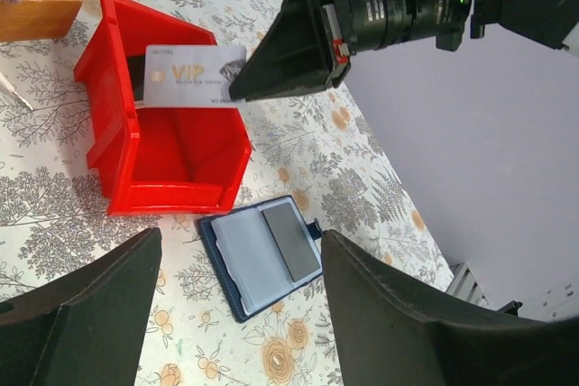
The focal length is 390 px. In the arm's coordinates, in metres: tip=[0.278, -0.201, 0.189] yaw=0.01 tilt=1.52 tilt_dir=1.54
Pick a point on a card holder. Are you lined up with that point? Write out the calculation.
Card holder: at (262, 252)
Where the gripper would land, going straight down: (78, 336)
Offset right in the picture ≈ 0.159 m
Offset up in the picture ≈ 0.110 m
Picture right, in the arm's axes = (cos(yaw), sin(yaw)) = (cos(0.01), sin(0.01)) = (1.000, 0.010)
Picture up, in the arm's axes = (-sin(yaw), cos(yaw)) = (-0.010, 1.000)
Move = offset right · picture right + offset up · picture up = 0.159 · (1.000, 0.010) + 0.110 · (-0.010, 1.000) = (0.158, 0.112) m
Target = tip + move = (0.278, -0.201) + (0.158, 0.112) = (0.436, -0.089) m
Length of the move = √(0.158² + 0.112²) = 0.194 m
Lined up (within 0.02 m)? 0.194 ≥ 0.02, so no
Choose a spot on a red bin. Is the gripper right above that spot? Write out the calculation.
Red bin: at (170, 154)
Where the gripper would land, going straight down: (78, 336)
Offset right in the picture ≈ 0.043 m
Offset up in the picture ≈ 0.182 m
Picture right, in the arm's axes = (cos(yaw), sin(yaw)) = (cos(0.01), sin(0.01)) = (1.000, 0.010)
Picture up, in the arm's axes = (-sin(yaw), cos(yaw)) = (-0.010, 1.000)
Move = offset right · picture right + offset up · picture up = 0.043 · (1.000, 0.010) + 0.182 · (-0.010, 1.000) = (0.041, 0.182) m
Target = tip + move = (0.278, -0.201) + (0.041, 0.182) = (0.319, -0.019) m
Length of the move = √(0.041² + 0.182²) = 0.187 m
Lined up (within 0.02 m)? 0.187 ≥ 0.02, so no
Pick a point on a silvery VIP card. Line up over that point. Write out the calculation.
Silvery VIP card: at (190, 71)
Where the gripper would land, going straight down: (78, 336)
Offset right in the picture ≈ 0.010 m
Offset up in the picture ≈ 0.197 m
Picture right, in the arm's axes = (cos(yaw), sin(yaw)) = (cos(0.01), sin(0.01)) = (1.000, 0.010)
Picture up, in the arm's axes = (-sin(yaw), cos(yaw)) = (-0.010, 1.000)
Move = offset right · picture right + offset up · picture up = 0.010 · (1.000, 0.010) + 0.197 · (-0.010, 1.000) = (0.008, 0.197) m
Target = tip + move = (0.278, -0.201) + (0.008, 0.197) = (0.286, -0.004) m
Length of the move = √(0.008² + 0.197²) = 0.197 m
Lined up already (within 0.02 m)? 0.197 ≥ 0.02, so no
